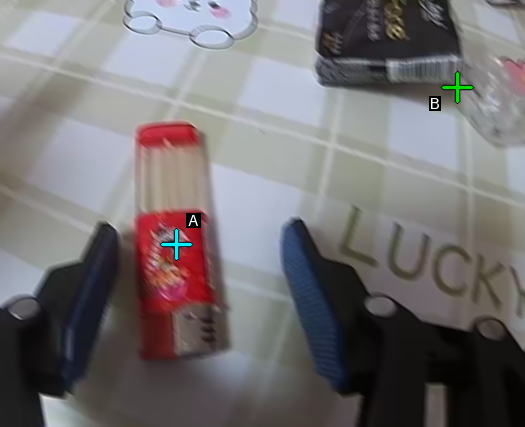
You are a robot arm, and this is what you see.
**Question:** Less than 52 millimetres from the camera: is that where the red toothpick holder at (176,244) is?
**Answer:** nope

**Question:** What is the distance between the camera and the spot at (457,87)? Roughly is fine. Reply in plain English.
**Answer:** Roughly 173 millimetres from the viewpoint.

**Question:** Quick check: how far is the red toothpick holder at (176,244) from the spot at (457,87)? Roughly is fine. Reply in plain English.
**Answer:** The distance is about 152 millimetres.

